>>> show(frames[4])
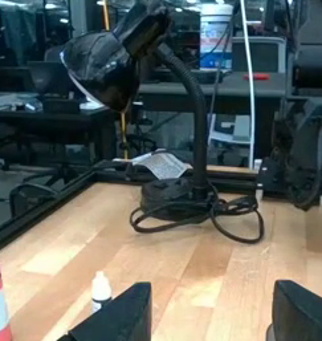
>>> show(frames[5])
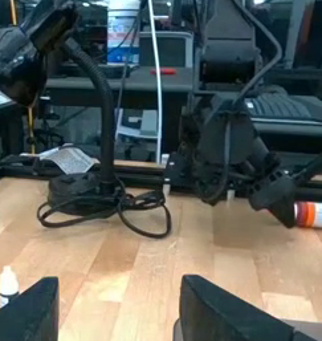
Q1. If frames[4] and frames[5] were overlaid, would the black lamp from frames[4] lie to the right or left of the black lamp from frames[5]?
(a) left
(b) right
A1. (b)

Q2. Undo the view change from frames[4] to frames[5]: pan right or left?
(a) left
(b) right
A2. (a)

